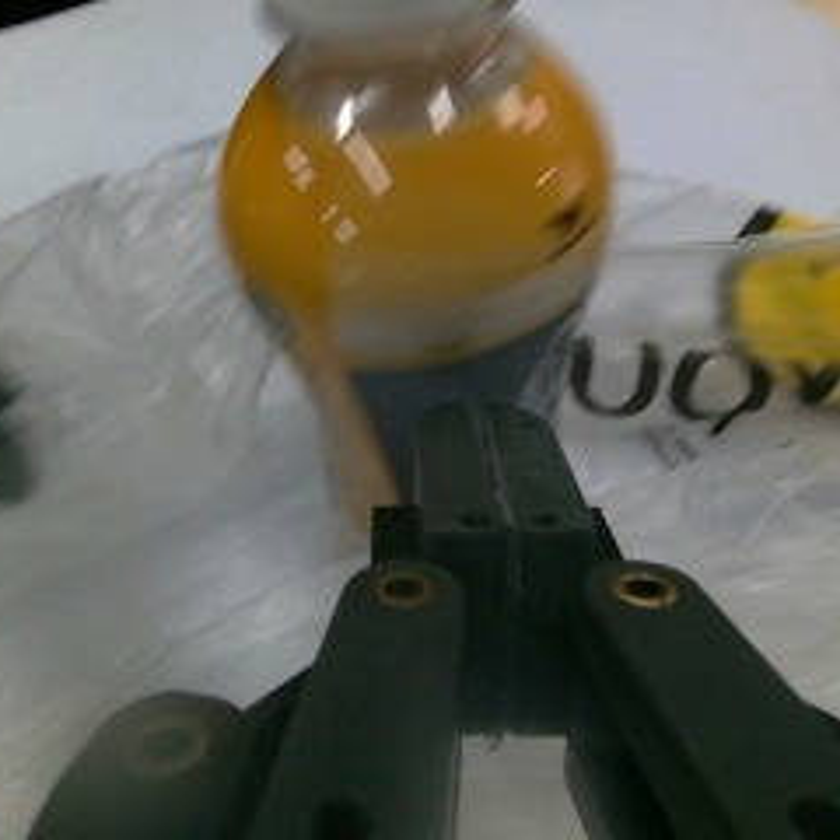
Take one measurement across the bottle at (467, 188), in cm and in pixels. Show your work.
True span: about 6.0 cm
Edges: (250, 289), (599, 128)
Span in the image = sqrt((599 - 250)^2 + (289 - 128)^2) = 384 px
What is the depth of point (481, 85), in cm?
10.4
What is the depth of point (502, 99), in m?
0.105
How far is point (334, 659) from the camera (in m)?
0.062
